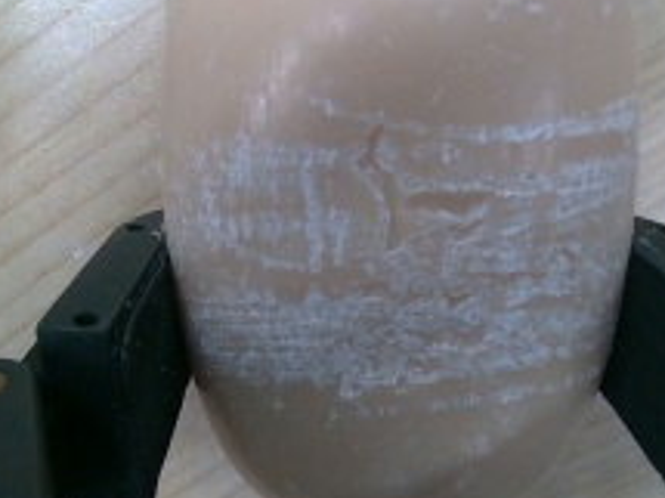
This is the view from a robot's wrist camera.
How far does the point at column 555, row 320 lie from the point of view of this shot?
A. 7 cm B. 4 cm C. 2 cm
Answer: A
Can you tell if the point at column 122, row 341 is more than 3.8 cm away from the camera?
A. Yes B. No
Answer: A
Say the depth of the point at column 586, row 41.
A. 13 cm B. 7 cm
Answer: B
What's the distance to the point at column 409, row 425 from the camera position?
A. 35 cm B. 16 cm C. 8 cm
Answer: C
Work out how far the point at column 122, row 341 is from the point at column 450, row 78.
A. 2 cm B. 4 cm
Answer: B
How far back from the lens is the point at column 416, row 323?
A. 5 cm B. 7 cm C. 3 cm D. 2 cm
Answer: B
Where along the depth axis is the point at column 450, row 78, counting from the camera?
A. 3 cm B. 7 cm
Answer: B
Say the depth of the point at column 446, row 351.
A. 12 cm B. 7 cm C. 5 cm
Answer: B
